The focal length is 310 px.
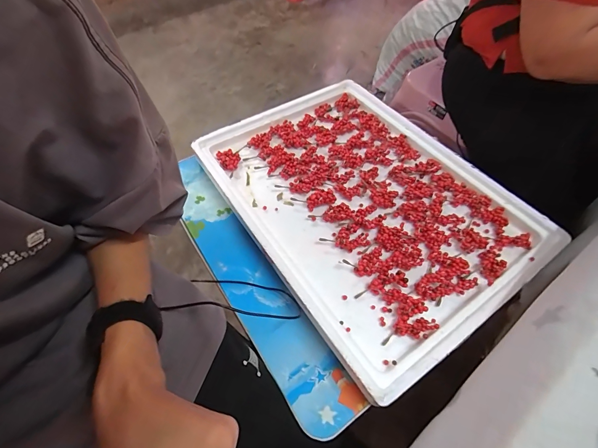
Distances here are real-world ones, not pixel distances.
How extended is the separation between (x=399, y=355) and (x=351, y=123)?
0.527m

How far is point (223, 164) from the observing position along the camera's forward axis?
64.3 centimetres

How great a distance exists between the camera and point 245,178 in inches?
25.15

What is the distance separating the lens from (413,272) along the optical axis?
0.516m

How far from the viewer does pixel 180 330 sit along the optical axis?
41.9cm

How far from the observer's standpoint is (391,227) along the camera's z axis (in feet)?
1.819

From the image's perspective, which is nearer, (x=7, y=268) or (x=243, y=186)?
(x=7, y=268)

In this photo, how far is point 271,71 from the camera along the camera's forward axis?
1.745m

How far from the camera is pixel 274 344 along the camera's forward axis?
1.603ft

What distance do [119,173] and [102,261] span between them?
0.102 metres

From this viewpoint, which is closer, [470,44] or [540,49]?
[540,49]

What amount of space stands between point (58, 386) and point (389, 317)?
1.359 feet

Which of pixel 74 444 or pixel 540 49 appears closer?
pixel 74 444

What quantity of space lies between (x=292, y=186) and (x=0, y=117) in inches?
18.31

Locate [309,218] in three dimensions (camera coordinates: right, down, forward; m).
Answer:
(0.021, -0.010, 0.578)

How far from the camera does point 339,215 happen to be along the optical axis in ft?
1.870

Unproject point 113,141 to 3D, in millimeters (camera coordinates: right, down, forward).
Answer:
(-152, -68, 251)

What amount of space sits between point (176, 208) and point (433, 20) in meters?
1.472

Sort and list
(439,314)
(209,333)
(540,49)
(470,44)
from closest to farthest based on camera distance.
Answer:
(209,333)
(439,314)
(540,49)
(470,44)

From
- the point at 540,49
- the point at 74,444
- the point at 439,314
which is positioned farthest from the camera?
the point at 540,49

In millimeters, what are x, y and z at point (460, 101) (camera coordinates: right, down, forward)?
(476, -361, 901)

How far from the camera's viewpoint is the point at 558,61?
1.820 ft

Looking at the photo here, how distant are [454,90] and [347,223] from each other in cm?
61.4
